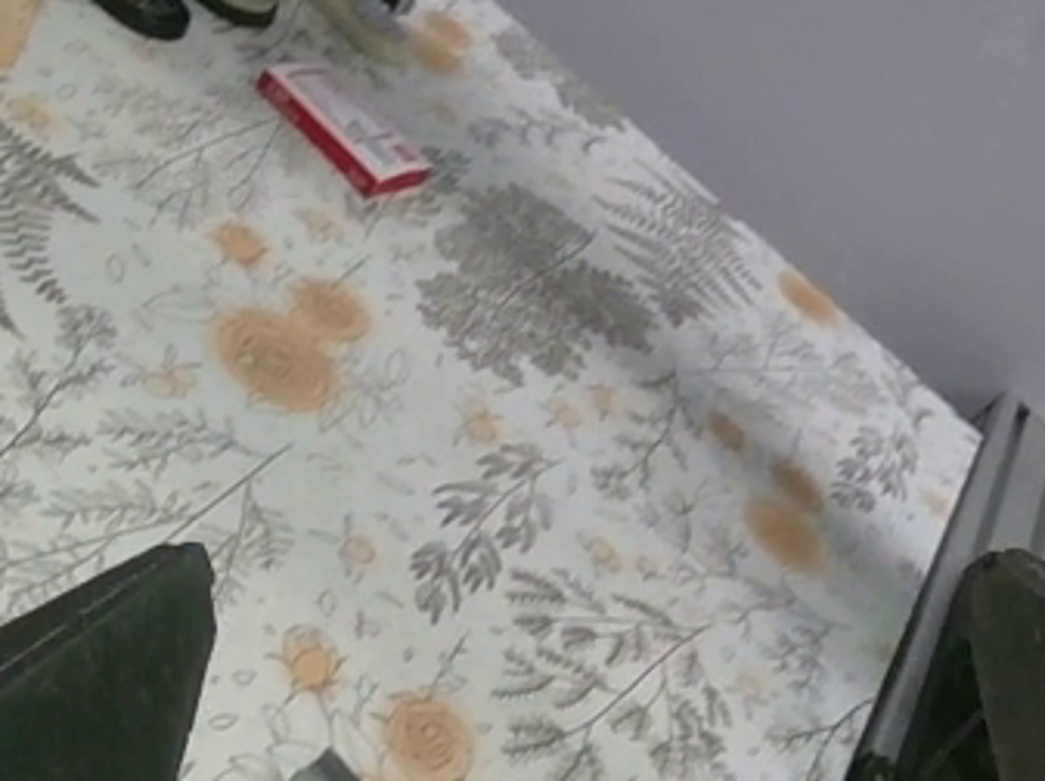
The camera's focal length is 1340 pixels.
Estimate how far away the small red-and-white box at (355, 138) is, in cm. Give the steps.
Real size: about 7.2 cm
Edge pixels: (284, 67), (404, 187)
Apparent size = sqrt((404 - 284)^2 + (187 - 67)^2) = 170 px
Distance = focal length * real size / apparent size = 1340 * 7.2 / 170 = 56.8 cm
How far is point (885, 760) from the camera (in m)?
0.476
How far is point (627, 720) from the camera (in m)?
0.415
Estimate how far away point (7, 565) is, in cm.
32.5
